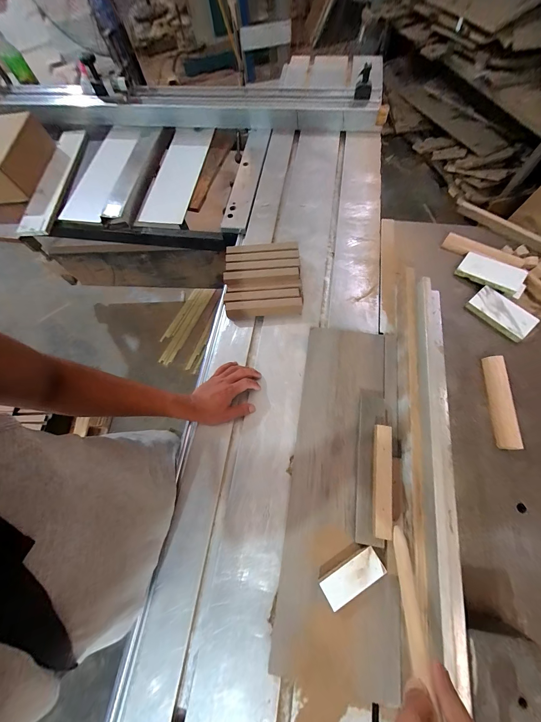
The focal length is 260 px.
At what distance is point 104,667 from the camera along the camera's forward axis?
106.3 cm

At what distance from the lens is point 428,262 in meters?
0.644

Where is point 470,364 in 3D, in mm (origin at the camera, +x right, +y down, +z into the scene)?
(412, 7, 540)

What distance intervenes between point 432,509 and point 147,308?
1.715m

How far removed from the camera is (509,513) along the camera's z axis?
0.454 meters

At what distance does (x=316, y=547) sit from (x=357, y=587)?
0.076 metres

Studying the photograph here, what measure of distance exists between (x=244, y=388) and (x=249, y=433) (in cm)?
9.3

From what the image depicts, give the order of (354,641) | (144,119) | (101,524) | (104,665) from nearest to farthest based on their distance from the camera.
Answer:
(101,524) → (354,641) → (144,119) → (104,665)

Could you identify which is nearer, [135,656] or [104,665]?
[135,656]

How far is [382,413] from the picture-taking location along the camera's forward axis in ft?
1.645

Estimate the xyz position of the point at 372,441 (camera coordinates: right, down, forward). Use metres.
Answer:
(0.184, 0.146, 0.472)

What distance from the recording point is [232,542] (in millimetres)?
457

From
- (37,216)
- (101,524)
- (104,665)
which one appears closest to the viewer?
(101,524)

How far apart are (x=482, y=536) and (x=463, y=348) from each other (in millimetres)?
345

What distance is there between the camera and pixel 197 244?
2.674 feet

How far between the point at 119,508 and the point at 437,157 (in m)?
2.324

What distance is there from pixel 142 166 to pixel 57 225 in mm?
399

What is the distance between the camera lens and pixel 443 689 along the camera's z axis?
239 millimetres

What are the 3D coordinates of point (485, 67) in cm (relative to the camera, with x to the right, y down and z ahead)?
(106.7, -145.8, 129.9)

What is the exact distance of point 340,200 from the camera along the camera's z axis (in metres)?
0.722

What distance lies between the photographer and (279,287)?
0.606 meters

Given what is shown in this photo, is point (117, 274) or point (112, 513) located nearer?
point (112, 513)

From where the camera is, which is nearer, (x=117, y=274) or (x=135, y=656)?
(x=135, y=656)
